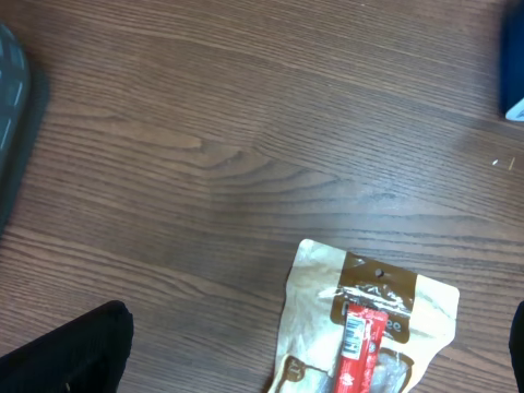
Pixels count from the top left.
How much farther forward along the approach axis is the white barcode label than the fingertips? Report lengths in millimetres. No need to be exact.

About 155mm

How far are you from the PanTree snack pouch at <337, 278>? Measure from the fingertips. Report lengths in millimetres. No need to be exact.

About 237mm

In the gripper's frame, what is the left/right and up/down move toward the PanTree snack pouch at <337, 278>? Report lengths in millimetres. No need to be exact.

20mm to the right, then 139mm down

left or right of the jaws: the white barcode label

Right

